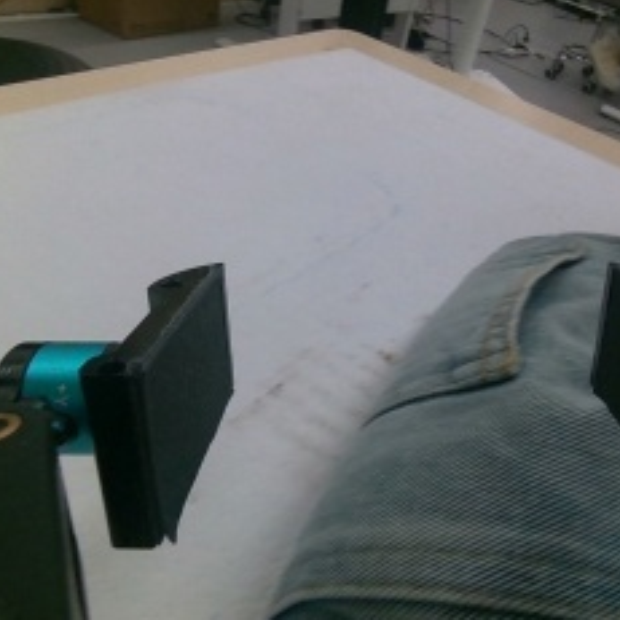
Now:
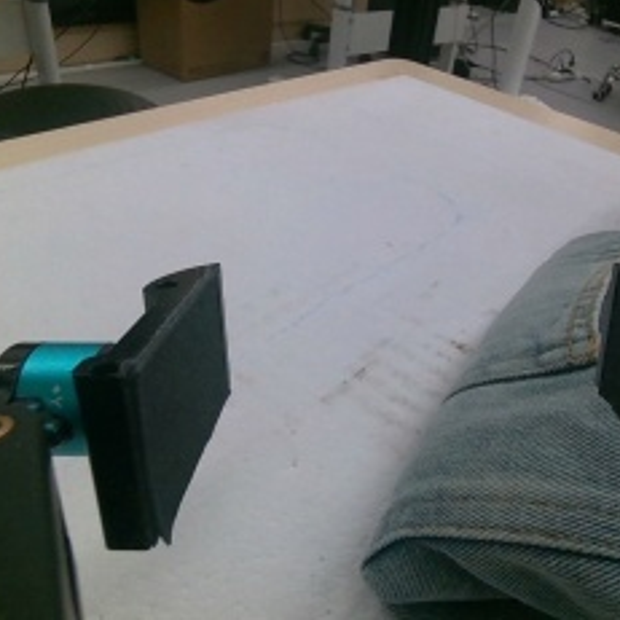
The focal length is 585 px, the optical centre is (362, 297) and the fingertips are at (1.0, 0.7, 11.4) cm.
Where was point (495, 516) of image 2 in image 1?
[396, 570]
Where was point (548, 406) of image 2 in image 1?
[459, 430]
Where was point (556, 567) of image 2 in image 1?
out of view
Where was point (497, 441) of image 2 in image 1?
[402, 476]
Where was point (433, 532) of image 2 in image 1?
[331, 593]
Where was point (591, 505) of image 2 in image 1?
[504, 550]
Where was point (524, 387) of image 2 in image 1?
[435, 407]
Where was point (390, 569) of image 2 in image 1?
out of view
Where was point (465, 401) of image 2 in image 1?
[385, 422]
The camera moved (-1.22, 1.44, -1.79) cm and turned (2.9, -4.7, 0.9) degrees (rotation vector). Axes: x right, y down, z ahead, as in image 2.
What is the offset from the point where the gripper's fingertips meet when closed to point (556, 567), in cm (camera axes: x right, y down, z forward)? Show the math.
In image 1: out of view, so can't triangulate
Depth ≈ 12.2 cm
Right of the camera = (x - centre x) * depth / focal length = (556 - 362) * 12.2 / 585 = 4.0 cm
Down from the camera = (y - centre y) * depth / focal length = (567 - 297) * 12.2 / 585 = 5.6 cm
Offset = (right, down, depth) - fingertips = (4.0, 5.6, 12.2) - (1.0, 0.7, 11.4) = (3.0, 4.9, 0.8) cm
Would closing now pinch that exact spot? no
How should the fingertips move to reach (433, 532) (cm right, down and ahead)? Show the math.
In image 1: (331, 593)
Lens distortion: small
Without the rotation = (331, 593) rotated by (-2.9, 4.7, -0.9) degrees = (384, 631)
Parallax in y = 631 - 532 = 99 px
Pixels from centre = 631 - 297 = 334 px
Depth = (focal length * move down - pixels from centre * move ahead) / parallax = (585 * 1.44 - 334 * (-1.79)) / 99 = (842.4 - (-597.86)) / 99 = 1440.26 / 99 = 14.5 cm
Right of the camera = (x - centre x) * depth / focal length = (433 - 362) * 14.5 / 585 = 1.8 cm
Down from the camera = (y - centre y) * depth / focal length = (532 - 297) * 14.5 / 585 = 5.8 cm
Offset = (right, down, depth) - fingertips = (1.8, 5.8, 14.5) - (1.0, 0.7, 11.4) = (0.8, 5.1, 3.1) cm
Would closing now pinch that exact spot? no
